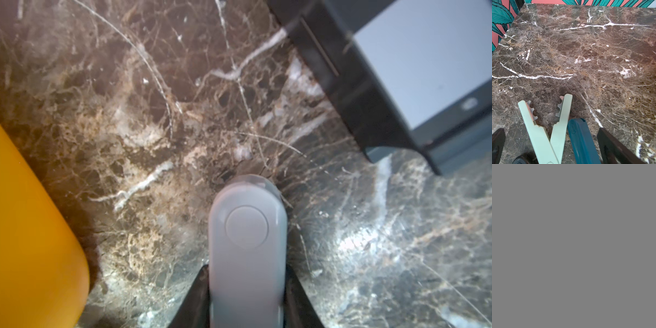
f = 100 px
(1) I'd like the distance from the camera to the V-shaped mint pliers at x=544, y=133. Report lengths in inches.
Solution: 6.9
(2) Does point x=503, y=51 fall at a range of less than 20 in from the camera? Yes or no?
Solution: yes
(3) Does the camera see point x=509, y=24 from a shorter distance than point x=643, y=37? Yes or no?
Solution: no
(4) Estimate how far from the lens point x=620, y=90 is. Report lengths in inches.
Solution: 9.8
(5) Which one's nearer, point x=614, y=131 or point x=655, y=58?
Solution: point x=614, y=131
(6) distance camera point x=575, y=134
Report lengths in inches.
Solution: 7.0
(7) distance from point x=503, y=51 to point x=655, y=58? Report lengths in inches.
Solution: 16.8
